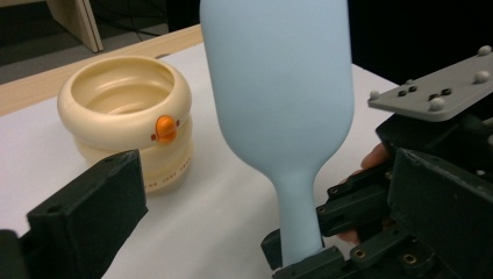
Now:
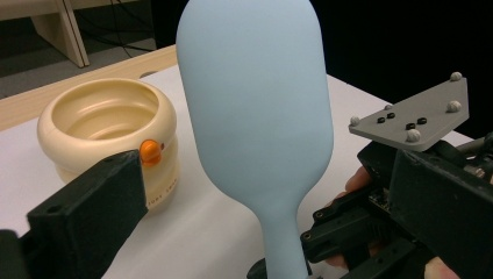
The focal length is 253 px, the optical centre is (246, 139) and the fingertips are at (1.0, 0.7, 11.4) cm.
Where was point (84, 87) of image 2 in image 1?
[102, 64]
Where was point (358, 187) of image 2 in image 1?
[375, 164]
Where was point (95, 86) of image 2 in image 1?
[113, 63]
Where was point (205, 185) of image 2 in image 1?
[220, 163]
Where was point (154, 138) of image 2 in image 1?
[169, 115]
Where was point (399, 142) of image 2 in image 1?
[421, 112]
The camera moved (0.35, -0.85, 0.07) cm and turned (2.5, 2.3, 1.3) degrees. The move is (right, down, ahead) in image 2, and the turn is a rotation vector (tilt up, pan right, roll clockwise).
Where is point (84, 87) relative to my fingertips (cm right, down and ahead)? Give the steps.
In image 1: (102, 64)
Lens distortion: small
With the camera's turn undone = (102, 64) rotated by (-2.5, -2.3, -1.3) degrees = (88, 78)
Shift in y = 78 - 87 = -9 px, too small to triangulate
Depth by eye ≈ 22.2 cm
Right of the camera ≈ -14.4 cm
Down from the camera ≈ -4.6 cm
Offset = (right, down, depth) - fingertips = (-14.4, -4.6, 22.2) - (1.0, 0.7, 11.4) = (-15.4, -5.3, 10.8) cm
Between the fingers? no
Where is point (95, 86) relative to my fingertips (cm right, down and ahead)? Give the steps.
In image 1: (113, 63)
Lens distortion: small
With the camera's turn undone = (113, 63) rotated by (-2.5, -2.3, -1.3) degrees = (100, 77)
Shift in y = 77 - 86 = -9 px, too small to triangulate
Depth by eye ≈ 22.9 cm
Right of the camera ≈ -13.8 cm
Down from the camera ≈ -4.9 cm
Offset = (right, down, depth) - fingertips = (-13.8, -4.9, 22.9) - (1.0, 0.7, 11.4) = (-14.8, -5.6, 11.5) cm
Between the fingers? no
